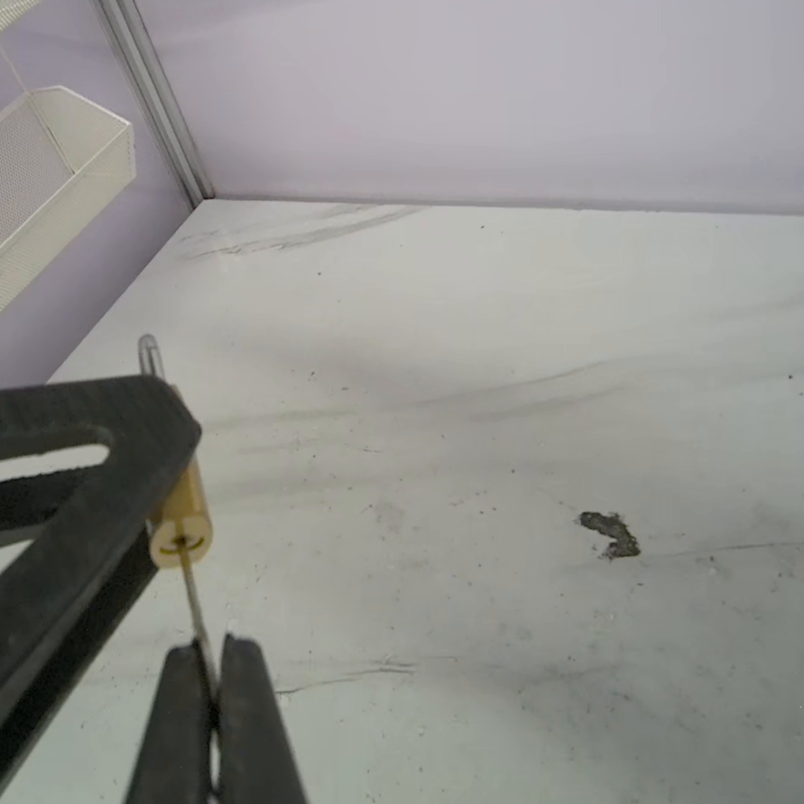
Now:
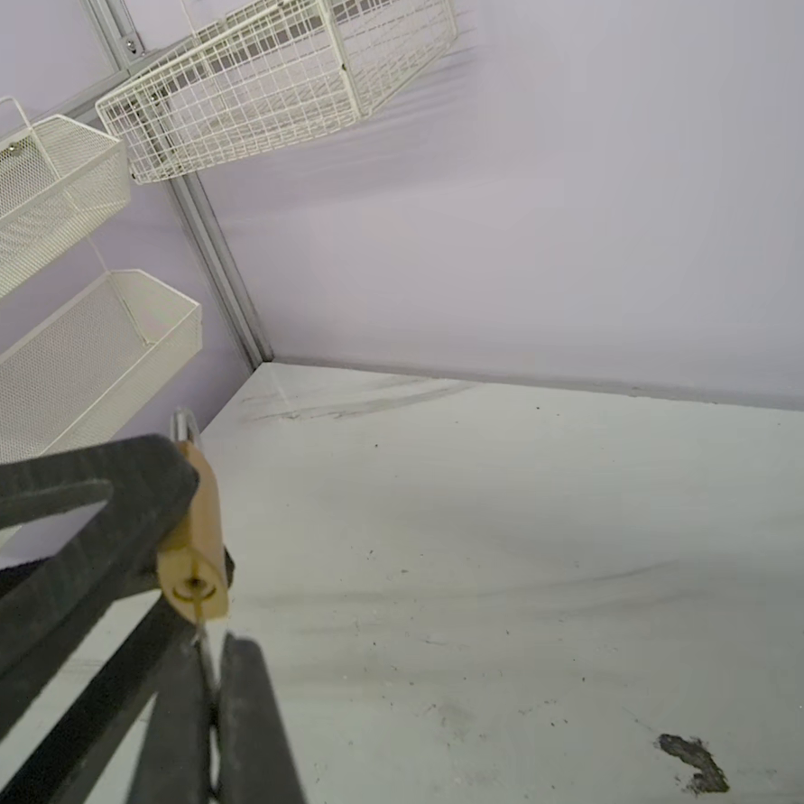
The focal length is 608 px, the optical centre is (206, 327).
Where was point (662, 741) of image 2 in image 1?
[583, 518]
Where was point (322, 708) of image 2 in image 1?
[263, 517]
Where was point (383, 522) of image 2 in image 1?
[324, 346]
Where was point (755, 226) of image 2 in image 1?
[725, 10]
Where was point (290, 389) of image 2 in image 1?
[231, 224]
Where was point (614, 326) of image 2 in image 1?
[566, 136]
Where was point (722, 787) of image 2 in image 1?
[634, 551]
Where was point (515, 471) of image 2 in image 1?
[457, 288]
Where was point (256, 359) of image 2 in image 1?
[196, 196]
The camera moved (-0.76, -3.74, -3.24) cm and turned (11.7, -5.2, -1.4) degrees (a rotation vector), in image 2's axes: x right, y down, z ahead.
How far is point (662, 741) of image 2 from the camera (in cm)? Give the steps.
Same point in image 1: (583, 518)
Lens distortion: small, but non-square pixels can throw off triangulation
Estimated depth ≈ 33.2 cm
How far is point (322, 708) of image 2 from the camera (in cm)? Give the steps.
Same point in image 1: (263, 517)
Lens distortion: small, but non-square pixels can throw off triangulation
Estimated depth ≈ 42.9 cm
